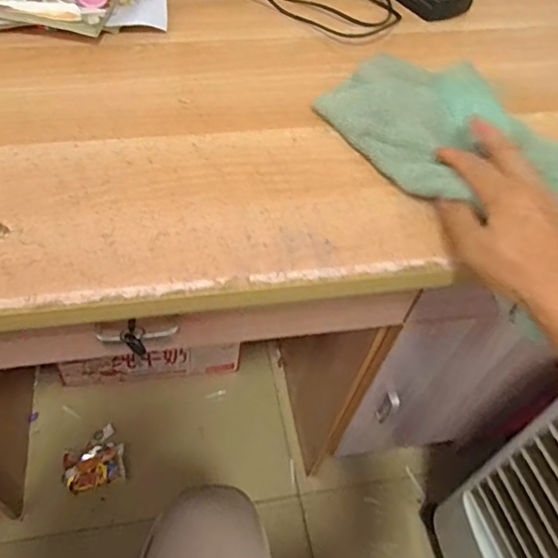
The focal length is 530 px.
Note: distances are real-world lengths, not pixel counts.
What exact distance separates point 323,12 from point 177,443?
779mm

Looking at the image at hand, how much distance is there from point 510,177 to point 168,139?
267mm

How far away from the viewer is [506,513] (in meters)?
0.779

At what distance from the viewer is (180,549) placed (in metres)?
0.511

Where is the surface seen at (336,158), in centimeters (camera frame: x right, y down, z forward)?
(4.8, -10.7, 45.0)

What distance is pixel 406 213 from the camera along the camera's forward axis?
42.3 centimetres

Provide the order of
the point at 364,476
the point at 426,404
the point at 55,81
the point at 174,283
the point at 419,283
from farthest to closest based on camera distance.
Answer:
the point at 364,476
the point at 426,404
the point at 55,81
the point at 419,283
the point at 174,283

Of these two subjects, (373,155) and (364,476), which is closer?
(373,155)

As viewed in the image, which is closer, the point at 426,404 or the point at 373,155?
the point at 373,155

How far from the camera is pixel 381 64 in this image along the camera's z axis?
52.1cm

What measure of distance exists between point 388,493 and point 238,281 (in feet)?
2.514

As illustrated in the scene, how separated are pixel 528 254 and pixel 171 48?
392 mm

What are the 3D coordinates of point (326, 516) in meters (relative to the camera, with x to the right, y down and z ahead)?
(0.071, 0.382, 1.001)

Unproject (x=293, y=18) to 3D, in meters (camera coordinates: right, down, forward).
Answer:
(0.017, -0.307, 0.578)

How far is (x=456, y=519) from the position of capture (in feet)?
2.996

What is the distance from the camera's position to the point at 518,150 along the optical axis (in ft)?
1.314

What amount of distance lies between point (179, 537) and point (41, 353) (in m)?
0.205

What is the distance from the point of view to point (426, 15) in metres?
0.591

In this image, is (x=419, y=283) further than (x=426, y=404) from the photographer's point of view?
No

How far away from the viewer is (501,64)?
1.831 feet

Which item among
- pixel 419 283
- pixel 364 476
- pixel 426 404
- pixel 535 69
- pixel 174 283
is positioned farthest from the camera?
pixel 364 476

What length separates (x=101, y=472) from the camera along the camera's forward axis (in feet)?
3.158

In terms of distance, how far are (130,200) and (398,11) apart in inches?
16.22
